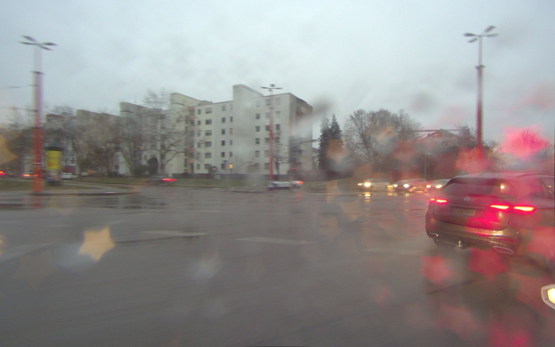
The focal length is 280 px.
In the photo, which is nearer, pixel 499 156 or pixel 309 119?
pixel 499 156

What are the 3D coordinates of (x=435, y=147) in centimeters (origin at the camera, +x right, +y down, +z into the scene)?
(263, -46, 479)

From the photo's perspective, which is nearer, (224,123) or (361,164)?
(361,164)

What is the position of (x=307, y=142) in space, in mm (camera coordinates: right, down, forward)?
(6948, -7928, 71783)

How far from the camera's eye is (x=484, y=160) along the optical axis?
23.0 m

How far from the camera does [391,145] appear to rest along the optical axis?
5307 cm

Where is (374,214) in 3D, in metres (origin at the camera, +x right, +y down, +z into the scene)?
(3.50, 1.39, 10.54)

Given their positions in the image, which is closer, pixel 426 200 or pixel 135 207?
pixel 426 200

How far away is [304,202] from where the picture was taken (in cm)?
1447

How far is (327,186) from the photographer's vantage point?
43392mm

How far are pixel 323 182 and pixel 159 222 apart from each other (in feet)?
134

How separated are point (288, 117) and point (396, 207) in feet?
191

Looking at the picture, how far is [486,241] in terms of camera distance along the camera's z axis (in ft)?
13.7

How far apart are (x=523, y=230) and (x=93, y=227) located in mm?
9145

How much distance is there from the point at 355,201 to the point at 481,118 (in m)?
15.3

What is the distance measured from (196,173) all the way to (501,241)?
222 ft

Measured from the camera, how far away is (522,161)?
22086 mm

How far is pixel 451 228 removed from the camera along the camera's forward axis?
4.58 m

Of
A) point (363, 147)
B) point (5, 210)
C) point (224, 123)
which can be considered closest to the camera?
point (5, 210)

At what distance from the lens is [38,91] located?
2464 centimetres

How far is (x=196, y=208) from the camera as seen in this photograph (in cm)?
1115

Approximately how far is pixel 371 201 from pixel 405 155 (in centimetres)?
4952

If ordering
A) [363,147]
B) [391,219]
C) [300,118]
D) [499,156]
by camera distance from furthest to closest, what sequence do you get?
[300,118], [363,147], [499,156], [391,219]
